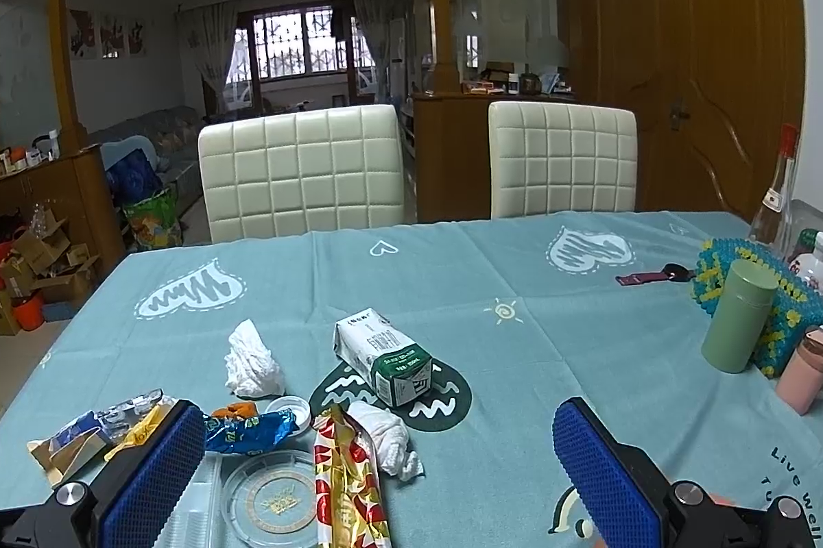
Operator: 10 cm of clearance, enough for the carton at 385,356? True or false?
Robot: True.
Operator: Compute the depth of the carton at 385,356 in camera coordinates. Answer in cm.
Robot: 36.6 cm.
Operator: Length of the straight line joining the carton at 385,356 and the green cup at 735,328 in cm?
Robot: 37.2 cm.
